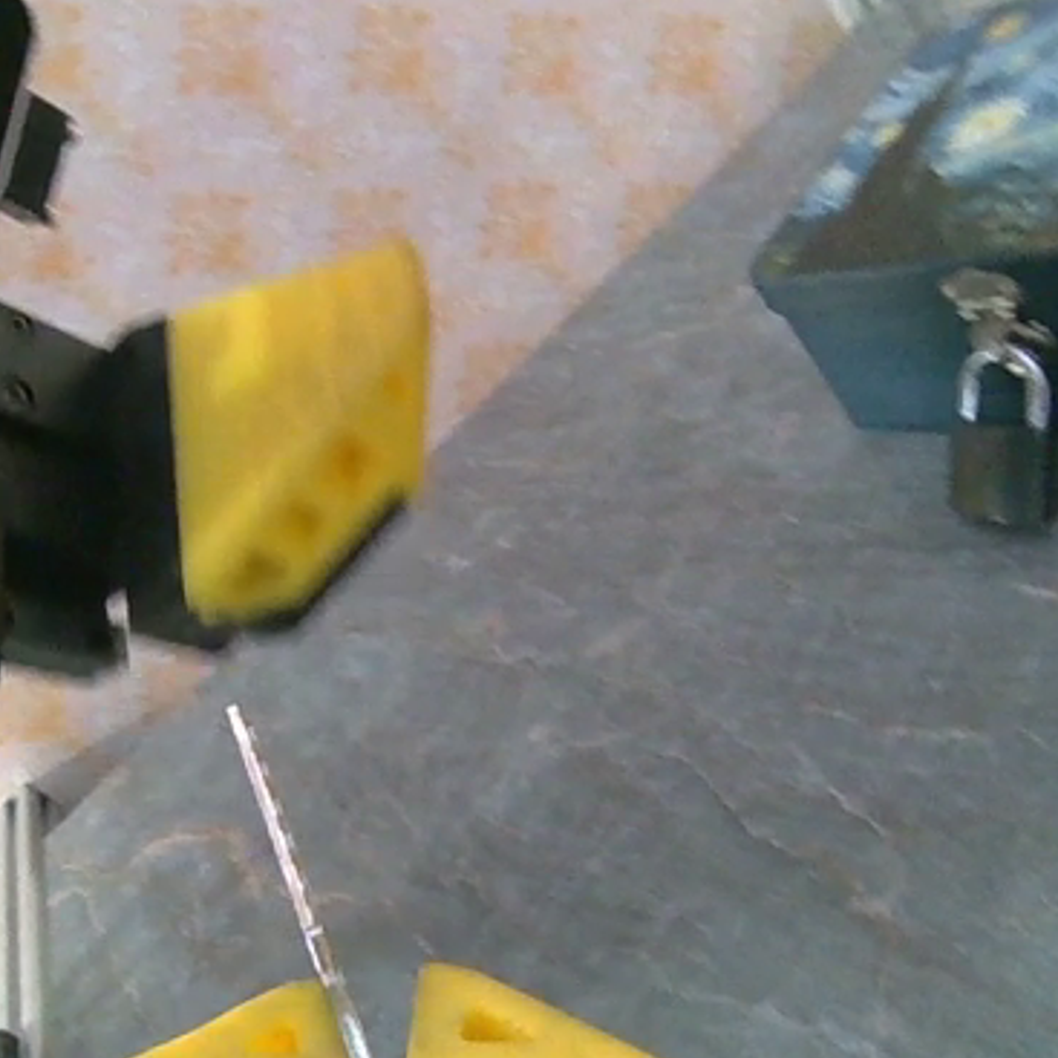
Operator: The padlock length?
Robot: 5.1 centimeters
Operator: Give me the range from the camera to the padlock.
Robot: 32.0 centimeters
